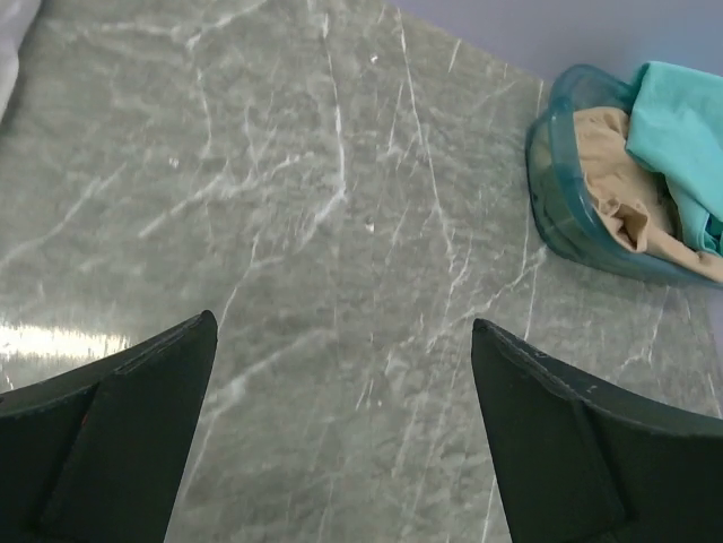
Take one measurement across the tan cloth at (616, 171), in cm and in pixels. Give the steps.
True size ~ 21.8 cm
Edges: (577, 112), (677, 262)
Size in the image = sqrt((677 - 577)**2 + (262 - 112)**2) = 180 px
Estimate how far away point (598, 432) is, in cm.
7.0
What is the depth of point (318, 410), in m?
0.347
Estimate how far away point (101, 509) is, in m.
0.085
